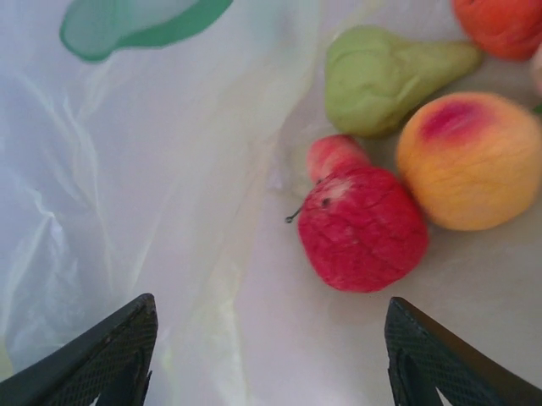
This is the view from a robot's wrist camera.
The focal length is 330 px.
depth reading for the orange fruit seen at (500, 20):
16.5 centimetres
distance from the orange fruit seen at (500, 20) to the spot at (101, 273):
38.1 centimetres
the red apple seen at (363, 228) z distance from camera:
16.2 centimetres
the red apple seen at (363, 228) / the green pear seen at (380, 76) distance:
8.5 centimetres
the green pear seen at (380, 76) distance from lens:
18.1 centimetres
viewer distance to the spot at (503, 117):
14.0 centimetres
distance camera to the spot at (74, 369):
6.6 centimetres
